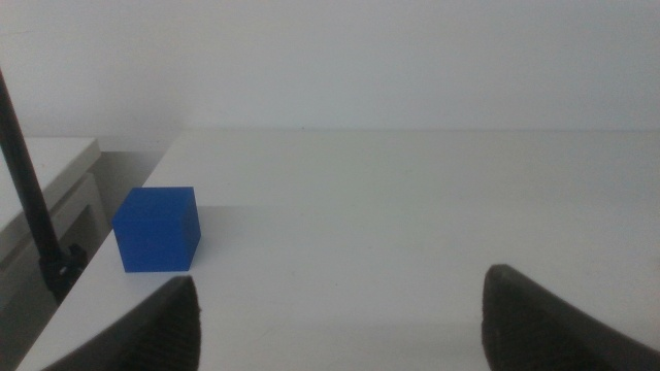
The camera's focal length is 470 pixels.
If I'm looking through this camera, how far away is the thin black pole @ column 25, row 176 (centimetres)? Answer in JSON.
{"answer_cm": 43.2}
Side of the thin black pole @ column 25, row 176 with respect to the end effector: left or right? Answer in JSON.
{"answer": "left"}
